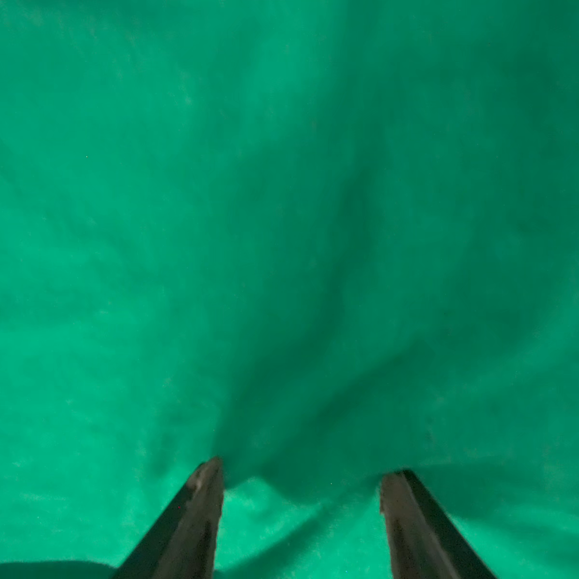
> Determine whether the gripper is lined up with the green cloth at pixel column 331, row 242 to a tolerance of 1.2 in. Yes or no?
no
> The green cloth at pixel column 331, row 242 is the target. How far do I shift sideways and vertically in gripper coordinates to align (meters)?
right: 0.006 m / up: 0.065 m
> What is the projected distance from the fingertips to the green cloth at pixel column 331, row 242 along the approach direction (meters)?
around 0.006 m
